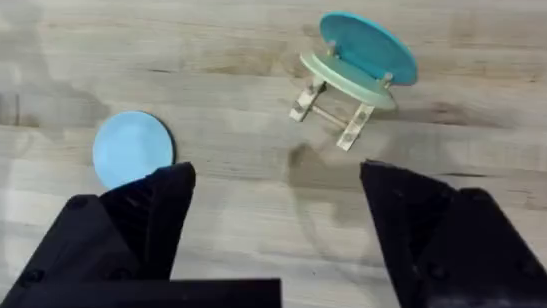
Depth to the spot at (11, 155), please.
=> 53.0 cm
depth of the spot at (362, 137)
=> 44.8 cm
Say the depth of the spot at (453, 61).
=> 42.9 cm
